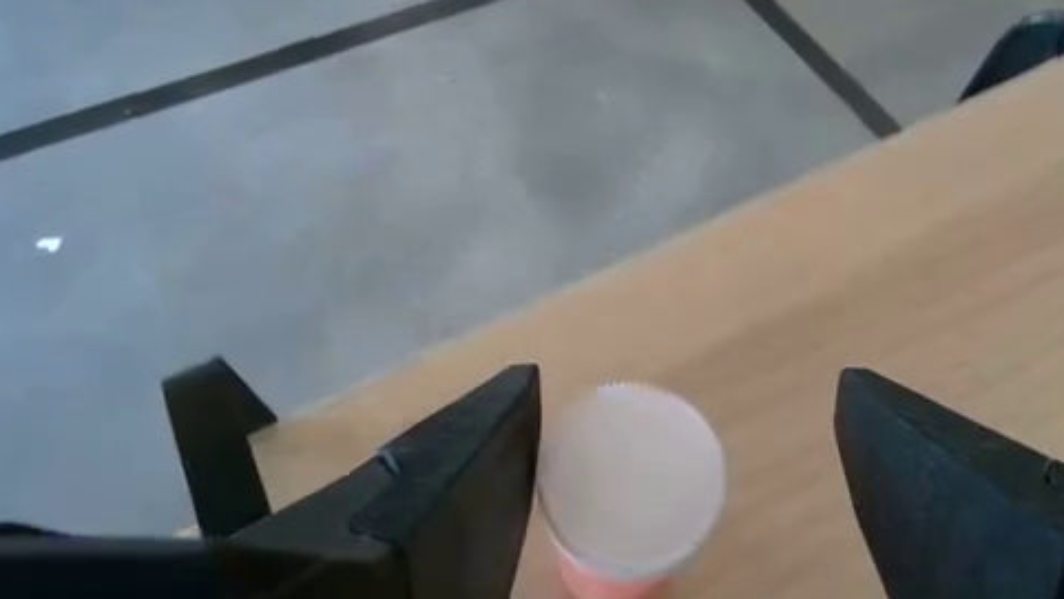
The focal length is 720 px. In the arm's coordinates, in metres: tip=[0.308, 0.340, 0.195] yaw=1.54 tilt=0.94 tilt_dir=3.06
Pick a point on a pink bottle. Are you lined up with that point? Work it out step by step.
Pink bottle: pixel (629, 494)
Spot straight below the gripper: (703, 402)
Error right in the image ≈ -0.012 m
Error up in the image ≈ -0.015 m
Image right, in the arm's axes = (cos(yaw), sin(yaw)) = (cos(1.54), sin(1.54)) = (0.031, 1.000)
Image up, in the arm's axes = (-sin(yaw), cos(yaw)) = (-1.000, 0.031)
Move = error right × image right + error up × image up = -0.012 × (0.031, 1.000) + (-0.015) × (-1.000, 0.031) = (0.015, -0.012) m
Goal = tip + move = (0.308, 0.340) + (0.015, -0.012) = (0.323, 0.328) m
Length of the move = √(0.015² + (-0.012)²) = 0.019 m
Lined up (within 0.02 m)? 0.019 < 0.02, so yes
